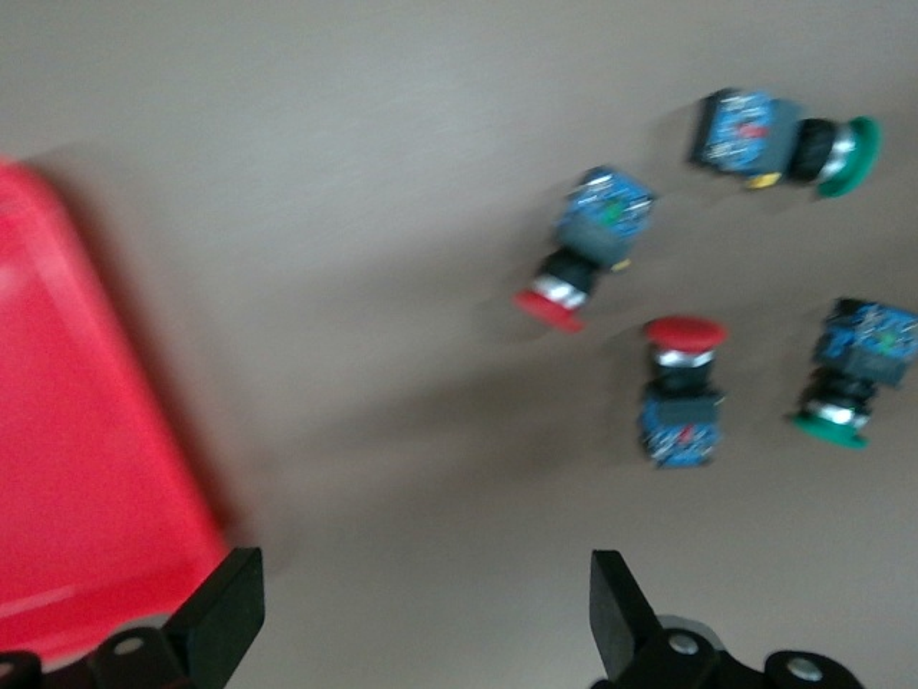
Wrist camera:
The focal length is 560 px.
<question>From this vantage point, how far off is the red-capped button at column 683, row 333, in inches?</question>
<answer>11.5 inches</answer>
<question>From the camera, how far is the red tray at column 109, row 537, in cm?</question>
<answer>33.4 centimeters</answer>
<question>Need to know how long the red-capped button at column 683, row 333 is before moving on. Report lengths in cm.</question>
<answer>4.0 centimeters</answer>
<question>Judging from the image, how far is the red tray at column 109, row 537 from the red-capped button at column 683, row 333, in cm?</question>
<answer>35.5 centimeters</answer>
